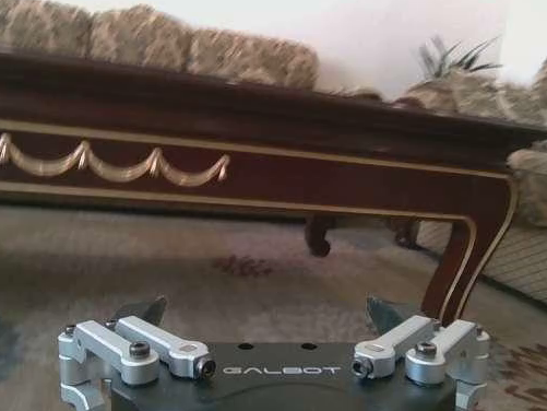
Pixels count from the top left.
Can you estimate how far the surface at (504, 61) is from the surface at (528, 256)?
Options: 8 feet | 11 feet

8 feet

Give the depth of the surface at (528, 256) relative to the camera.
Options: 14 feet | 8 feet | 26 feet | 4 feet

4 feet

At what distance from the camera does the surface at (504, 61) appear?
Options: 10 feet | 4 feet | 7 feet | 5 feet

10 feet

